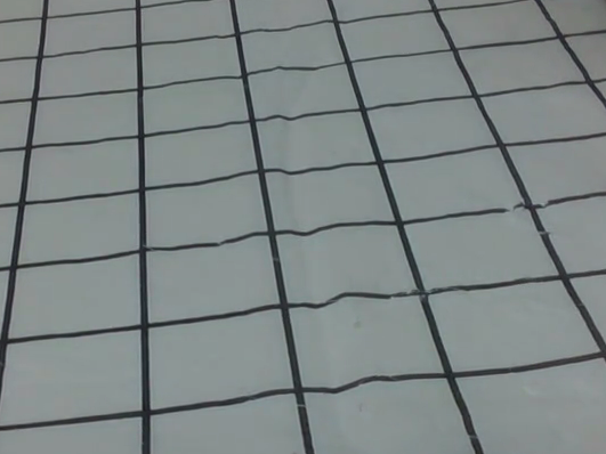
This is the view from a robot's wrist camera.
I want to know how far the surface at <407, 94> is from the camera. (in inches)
Roughly 20.8in from the viewpoint.
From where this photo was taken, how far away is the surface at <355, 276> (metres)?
I'd say 0.416m.
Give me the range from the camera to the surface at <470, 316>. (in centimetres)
39.4cm from the camera.
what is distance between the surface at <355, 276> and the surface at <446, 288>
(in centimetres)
Straight line: 3.6cm.
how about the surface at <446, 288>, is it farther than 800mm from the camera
No.
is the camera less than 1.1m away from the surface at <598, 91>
Yes.
